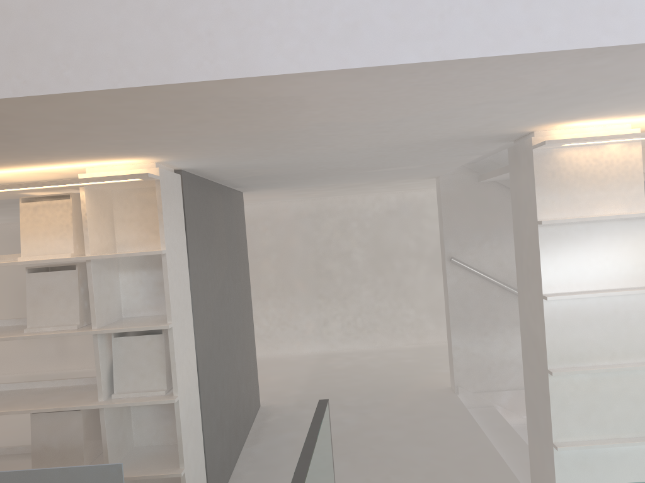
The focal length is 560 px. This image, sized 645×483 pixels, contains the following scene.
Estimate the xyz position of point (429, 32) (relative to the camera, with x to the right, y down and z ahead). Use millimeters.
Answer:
(240, -467, 1247)

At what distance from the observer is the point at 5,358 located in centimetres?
675

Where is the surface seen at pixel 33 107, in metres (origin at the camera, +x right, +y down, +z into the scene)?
(-0.71, -0.33, 1.37)

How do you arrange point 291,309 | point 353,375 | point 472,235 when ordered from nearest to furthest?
point 472,235, point 353,375, point 291,309

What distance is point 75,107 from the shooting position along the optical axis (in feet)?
4.64

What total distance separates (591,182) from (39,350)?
6475 millimetres

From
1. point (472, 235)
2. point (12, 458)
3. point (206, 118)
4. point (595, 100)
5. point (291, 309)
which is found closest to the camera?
point (206, 118)

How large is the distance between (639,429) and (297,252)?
455 cm

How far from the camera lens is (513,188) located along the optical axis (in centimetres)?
273

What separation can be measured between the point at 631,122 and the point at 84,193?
2422 millimetres

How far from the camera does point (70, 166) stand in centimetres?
242

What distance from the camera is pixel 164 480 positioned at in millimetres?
2823

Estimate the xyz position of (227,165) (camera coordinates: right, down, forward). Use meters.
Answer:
(-0.48, -0.38, 2.80)

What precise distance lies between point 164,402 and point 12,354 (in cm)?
530

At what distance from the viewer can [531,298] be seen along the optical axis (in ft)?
8.54

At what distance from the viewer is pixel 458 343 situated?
184 inches

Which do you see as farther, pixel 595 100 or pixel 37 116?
pixel 595 100

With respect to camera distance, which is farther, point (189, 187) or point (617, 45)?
point (189, 187)

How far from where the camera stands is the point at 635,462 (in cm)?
246

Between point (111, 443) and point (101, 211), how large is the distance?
107 centimetres

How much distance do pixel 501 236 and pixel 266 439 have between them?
2471 mm

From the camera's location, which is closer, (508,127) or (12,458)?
(508,127)

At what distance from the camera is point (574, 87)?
1.63 m
